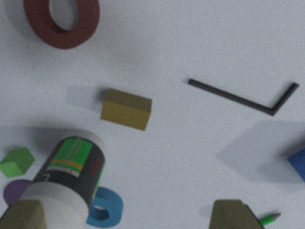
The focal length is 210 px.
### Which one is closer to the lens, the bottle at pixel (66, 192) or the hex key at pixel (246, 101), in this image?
the bottle

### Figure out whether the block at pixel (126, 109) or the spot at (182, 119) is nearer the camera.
the block at pixel (126, 109)

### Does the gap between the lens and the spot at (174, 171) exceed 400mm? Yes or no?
no

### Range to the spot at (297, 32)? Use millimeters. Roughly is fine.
189mm

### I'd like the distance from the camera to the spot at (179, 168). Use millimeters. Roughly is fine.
256mm

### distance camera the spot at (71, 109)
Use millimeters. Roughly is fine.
223mm

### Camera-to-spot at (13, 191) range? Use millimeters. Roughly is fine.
283mm

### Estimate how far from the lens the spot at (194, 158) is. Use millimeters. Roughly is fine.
248mm

